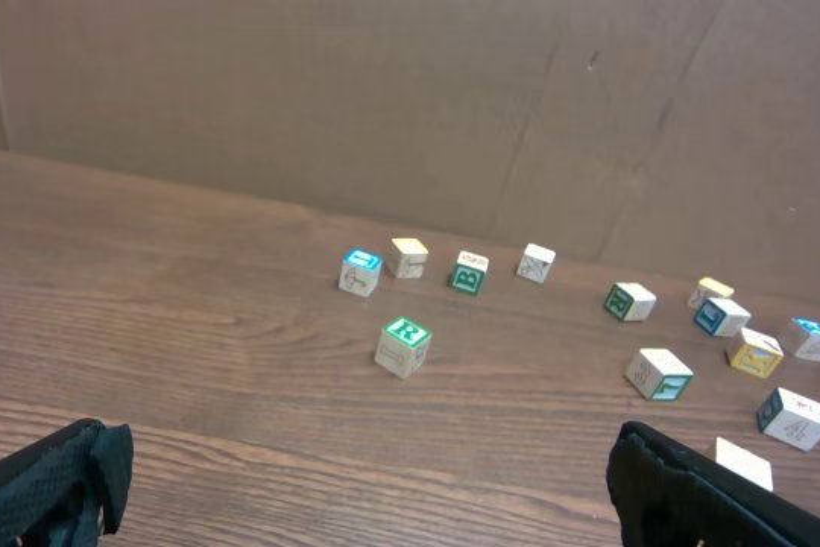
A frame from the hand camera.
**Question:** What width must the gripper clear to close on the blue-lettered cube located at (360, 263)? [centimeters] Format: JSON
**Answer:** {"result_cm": 3.5}

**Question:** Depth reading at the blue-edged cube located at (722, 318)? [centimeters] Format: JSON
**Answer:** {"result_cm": 49.6}

